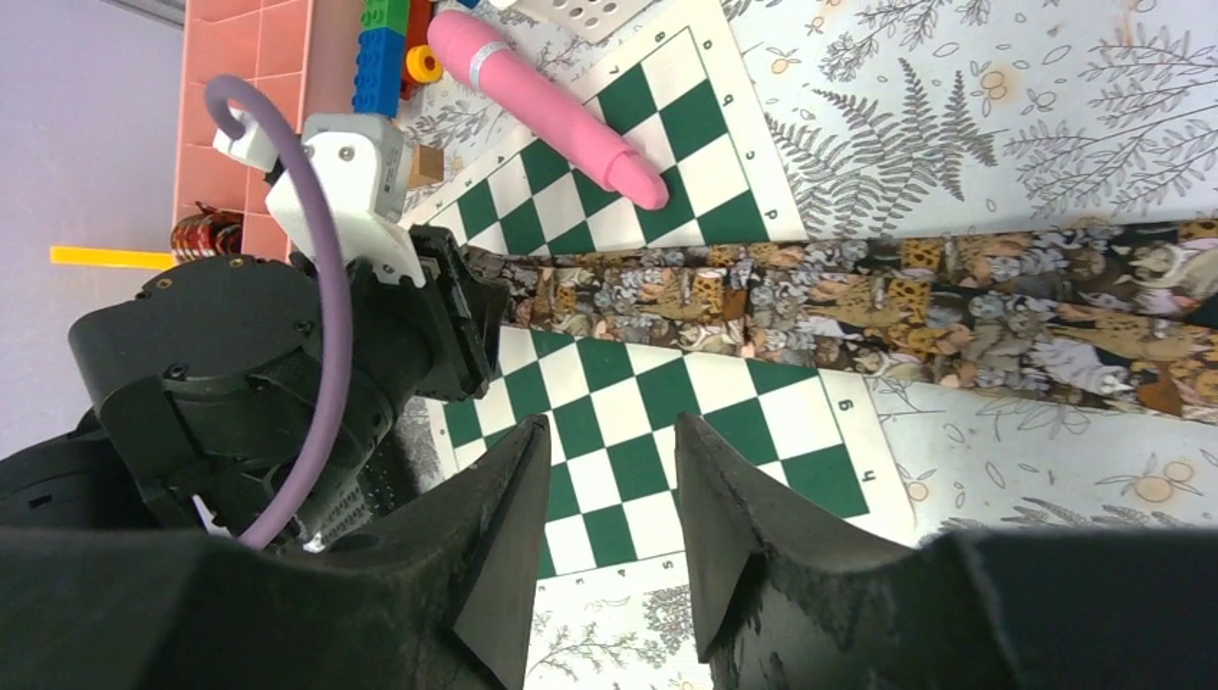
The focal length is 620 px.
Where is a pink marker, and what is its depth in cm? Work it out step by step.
Location: (480, 61)
Endpoints: (533, 130), (565, 92)
Apparent size = sqrt((565 - 533)**2 + (130 - 92)**2) = 50 px
Physical size ~ 3.2 cm
Distance = focal length * physical size / apparent size = 620 * 3.2 / 50 = 39.7 cm
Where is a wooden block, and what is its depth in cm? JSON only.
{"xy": [428, 157], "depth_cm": 49.1}
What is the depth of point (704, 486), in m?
0.10
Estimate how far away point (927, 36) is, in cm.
29.7
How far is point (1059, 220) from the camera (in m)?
0.27
